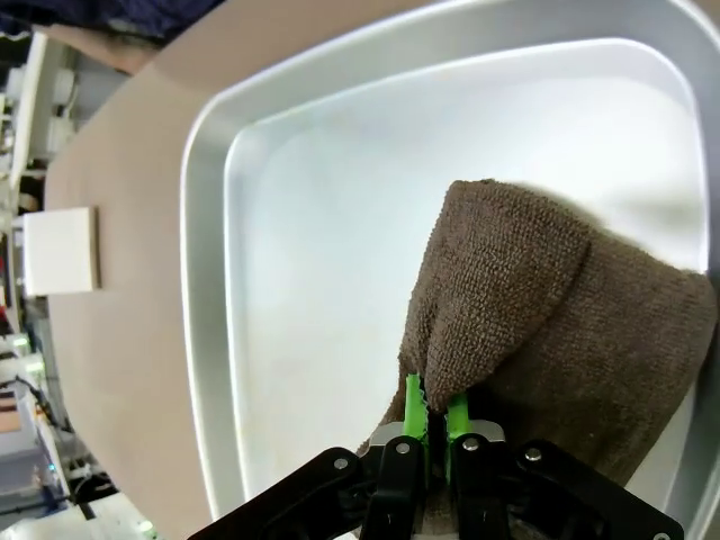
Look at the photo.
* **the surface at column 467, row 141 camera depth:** 155 millimeters
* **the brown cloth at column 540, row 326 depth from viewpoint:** 118 millimeters
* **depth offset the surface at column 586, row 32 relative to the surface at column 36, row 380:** -1462 millimeters
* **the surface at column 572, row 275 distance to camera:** 113 millimeters
